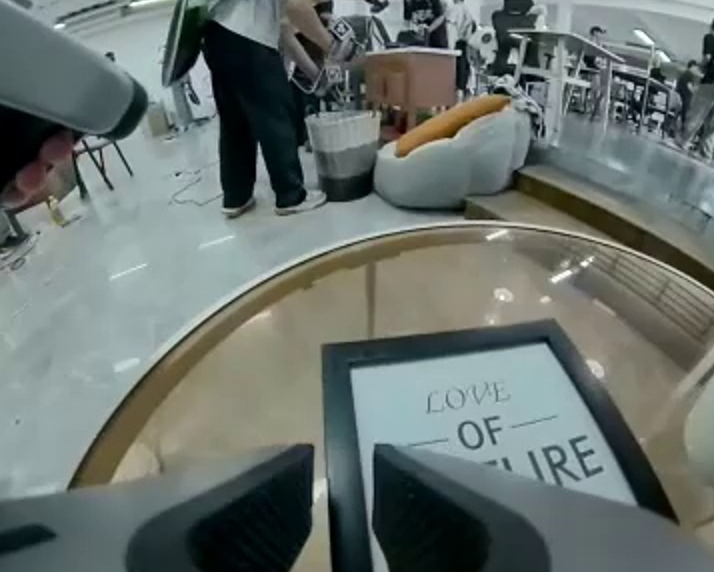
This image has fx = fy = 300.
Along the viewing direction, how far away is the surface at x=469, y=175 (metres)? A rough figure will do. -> 1.2 metres.
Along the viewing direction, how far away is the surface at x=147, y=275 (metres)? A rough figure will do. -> 1.1 metres.
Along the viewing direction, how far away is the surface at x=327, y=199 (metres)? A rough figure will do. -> 1.5 metres.
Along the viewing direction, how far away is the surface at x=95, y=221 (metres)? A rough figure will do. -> 1.6 metres.
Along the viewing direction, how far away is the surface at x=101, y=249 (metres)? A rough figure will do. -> 1.3 metres.
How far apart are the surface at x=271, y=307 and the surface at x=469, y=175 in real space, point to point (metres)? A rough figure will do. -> 1.2 metres.
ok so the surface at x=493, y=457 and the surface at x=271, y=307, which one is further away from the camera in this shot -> The surface at x=271, y=307.
